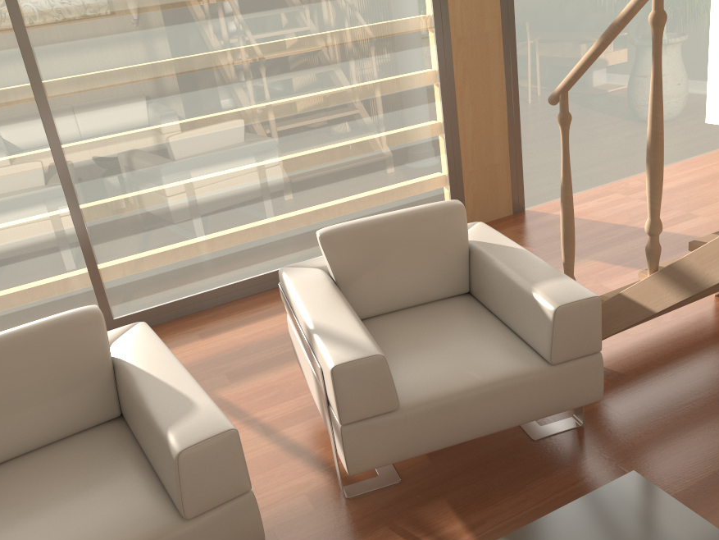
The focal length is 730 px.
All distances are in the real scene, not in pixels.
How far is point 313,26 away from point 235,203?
102 cm

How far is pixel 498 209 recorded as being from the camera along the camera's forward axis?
470cm

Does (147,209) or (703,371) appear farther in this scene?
(147,209)

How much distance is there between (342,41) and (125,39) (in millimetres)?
1118

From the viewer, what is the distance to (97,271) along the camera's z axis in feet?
12.2

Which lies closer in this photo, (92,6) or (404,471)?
(404,471)

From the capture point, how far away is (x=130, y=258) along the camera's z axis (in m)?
3.77

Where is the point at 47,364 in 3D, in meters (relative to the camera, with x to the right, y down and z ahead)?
(-0.94, 0.29, 2.21)

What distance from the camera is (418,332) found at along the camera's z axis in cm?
256

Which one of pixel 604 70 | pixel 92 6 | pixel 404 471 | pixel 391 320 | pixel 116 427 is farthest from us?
pixel 604 70

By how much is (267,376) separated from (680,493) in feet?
5.74

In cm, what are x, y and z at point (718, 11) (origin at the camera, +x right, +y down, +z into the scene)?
(252, -181, 506)

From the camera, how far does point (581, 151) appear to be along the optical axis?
488cm

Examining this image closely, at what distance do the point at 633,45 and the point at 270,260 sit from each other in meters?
2.82

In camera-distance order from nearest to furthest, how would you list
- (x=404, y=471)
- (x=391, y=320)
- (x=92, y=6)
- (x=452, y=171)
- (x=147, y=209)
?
(x=404, y=471)
(x=391, y=320)
(x=92, y=6)
(x=147, y=209)
(x=452, y=171)

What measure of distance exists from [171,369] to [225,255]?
1.85 metres

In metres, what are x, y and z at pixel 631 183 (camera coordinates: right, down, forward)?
(1.89, -0.60, 5.01)

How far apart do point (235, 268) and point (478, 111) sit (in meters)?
1.75

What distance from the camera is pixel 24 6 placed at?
10.7 ft

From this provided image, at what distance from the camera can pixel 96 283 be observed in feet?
12.2

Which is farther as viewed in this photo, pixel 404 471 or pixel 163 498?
pixel 404 471

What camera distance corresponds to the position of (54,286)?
3.67 meters

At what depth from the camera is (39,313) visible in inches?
145
